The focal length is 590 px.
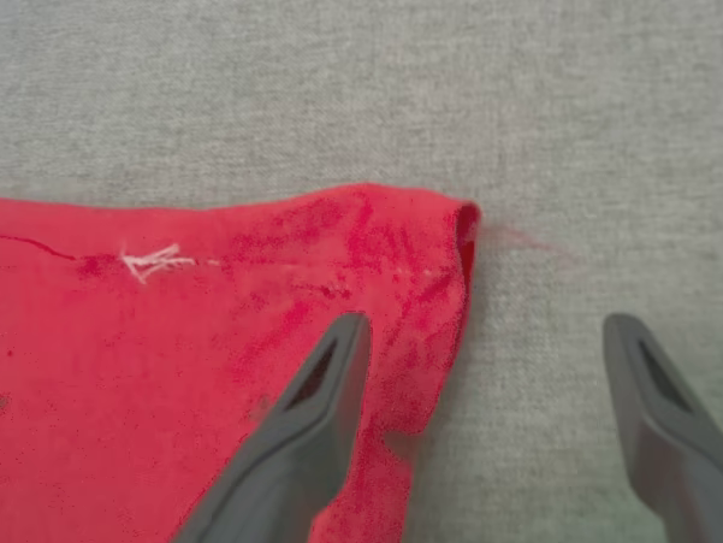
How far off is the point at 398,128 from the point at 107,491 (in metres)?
0.110

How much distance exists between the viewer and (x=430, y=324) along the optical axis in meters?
0.129

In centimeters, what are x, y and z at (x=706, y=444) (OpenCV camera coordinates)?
(4.4, 2.2, 6.8)

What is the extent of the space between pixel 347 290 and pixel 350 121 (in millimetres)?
47

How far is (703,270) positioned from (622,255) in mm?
17

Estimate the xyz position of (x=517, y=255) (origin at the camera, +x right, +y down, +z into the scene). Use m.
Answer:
(0.035, -0.004, 0.129)

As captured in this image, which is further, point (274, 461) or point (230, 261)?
point (230, 261)

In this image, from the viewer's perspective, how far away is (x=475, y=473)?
4.64 inches

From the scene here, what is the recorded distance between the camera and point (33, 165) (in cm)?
19.0

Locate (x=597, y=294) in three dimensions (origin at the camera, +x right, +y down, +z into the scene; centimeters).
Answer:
(5.1, 0.5, 12.0)

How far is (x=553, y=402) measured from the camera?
11.6 cm

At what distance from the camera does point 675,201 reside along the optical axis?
0.397ft

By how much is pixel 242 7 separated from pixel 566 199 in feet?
0.380

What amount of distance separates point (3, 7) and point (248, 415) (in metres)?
0.178

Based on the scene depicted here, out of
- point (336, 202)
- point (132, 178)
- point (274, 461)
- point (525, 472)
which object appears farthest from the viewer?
point (132, 178)

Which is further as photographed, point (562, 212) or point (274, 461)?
point (562, 212)

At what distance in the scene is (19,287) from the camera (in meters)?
0.174

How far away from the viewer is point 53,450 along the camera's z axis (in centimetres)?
15.5

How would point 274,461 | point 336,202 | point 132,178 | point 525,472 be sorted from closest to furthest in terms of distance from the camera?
point 274,461, point 525,472, point 336,202, point 132,178

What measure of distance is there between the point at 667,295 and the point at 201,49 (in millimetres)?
147

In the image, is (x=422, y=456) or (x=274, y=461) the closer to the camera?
(x=274, y=461)

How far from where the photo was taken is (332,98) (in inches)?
6.38

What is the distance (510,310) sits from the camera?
126 mm
